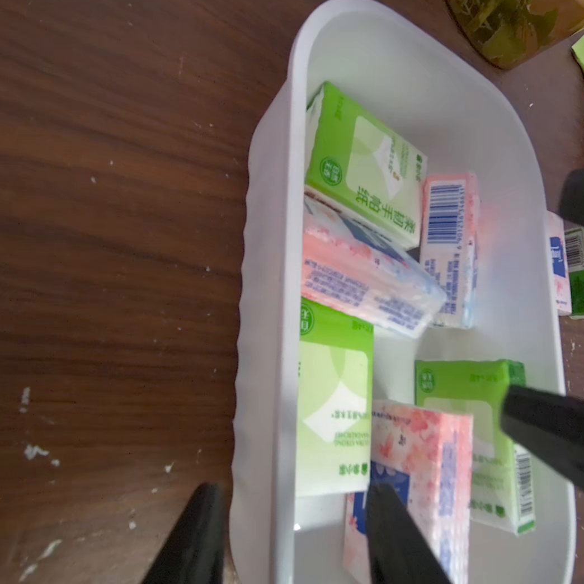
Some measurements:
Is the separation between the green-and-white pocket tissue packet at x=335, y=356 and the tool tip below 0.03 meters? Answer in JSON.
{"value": false}
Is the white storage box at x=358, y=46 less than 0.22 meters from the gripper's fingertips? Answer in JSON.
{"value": true}
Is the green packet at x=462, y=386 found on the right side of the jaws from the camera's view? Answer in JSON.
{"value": true}
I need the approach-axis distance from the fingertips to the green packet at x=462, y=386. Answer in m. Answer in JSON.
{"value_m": 0.090}
